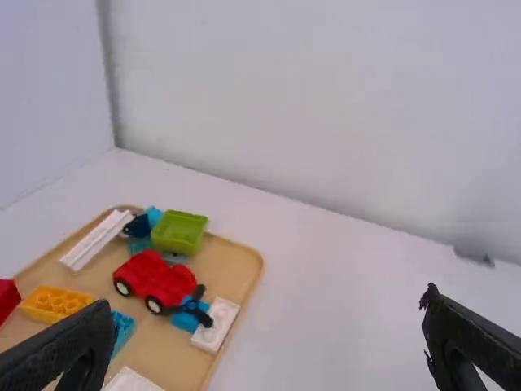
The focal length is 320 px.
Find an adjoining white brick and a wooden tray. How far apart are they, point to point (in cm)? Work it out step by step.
Adjoining white brick: pixel (223, 311), depth ≈ 38.1 cm
Wooden tray: pixel (159, 352), depth ≈ 33.8 cm
Offset in the image plane ≈ 6.9 cm
Depth offset = 38.1 - 33.8 = 4.3 cm
Distance = sqrt(offset in the image plane^2 + depth offset^2) = sqrt(6.9^2 + 4.3^2) = 8.1 cm
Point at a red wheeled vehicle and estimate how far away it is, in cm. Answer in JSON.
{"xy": [145, 276], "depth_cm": 38.9}
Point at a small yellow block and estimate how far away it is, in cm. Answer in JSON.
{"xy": [47, 305], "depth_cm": 34.2}
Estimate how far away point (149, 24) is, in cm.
56.9
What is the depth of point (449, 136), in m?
0.515
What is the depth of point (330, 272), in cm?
48.0
